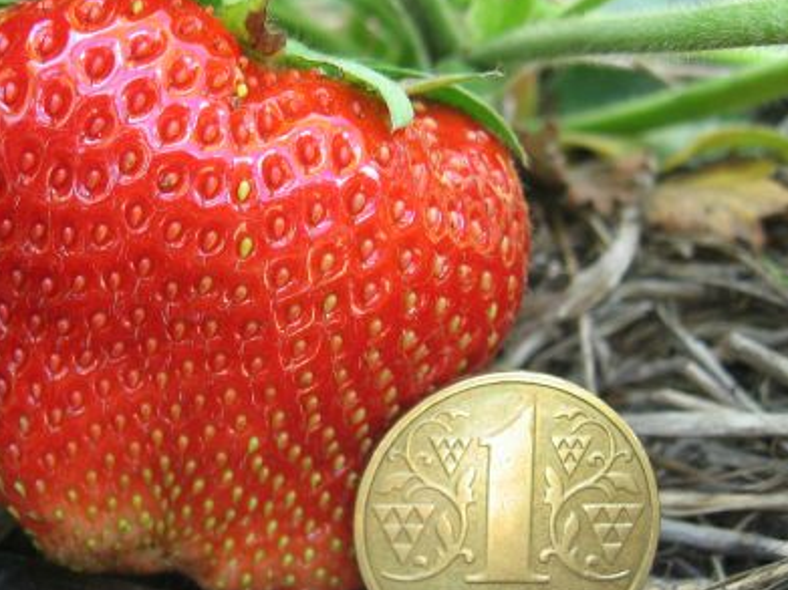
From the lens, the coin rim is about 17.5 cm away.
